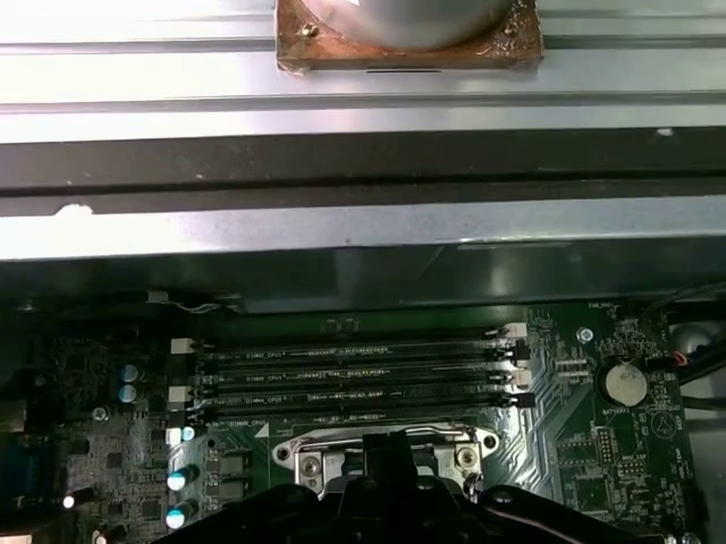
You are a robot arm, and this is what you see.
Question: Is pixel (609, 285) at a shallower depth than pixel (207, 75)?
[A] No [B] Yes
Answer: B

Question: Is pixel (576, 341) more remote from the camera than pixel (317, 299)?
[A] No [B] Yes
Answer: B

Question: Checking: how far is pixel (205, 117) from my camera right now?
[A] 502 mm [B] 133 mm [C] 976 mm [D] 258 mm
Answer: D

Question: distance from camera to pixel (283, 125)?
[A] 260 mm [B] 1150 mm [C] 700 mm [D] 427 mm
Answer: A

